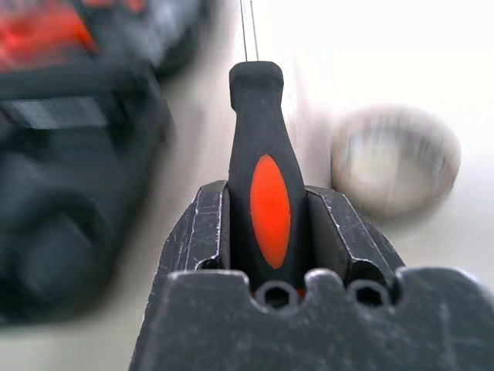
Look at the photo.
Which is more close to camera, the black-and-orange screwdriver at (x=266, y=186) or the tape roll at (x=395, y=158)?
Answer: the black-and-orange screwdriver
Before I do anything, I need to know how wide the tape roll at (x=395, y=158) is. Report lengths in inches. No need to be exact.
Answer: 2 in
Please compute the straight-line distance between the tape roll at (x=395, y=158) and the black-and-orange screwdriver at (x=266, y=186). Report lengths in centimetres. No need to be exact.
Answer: 8 cm
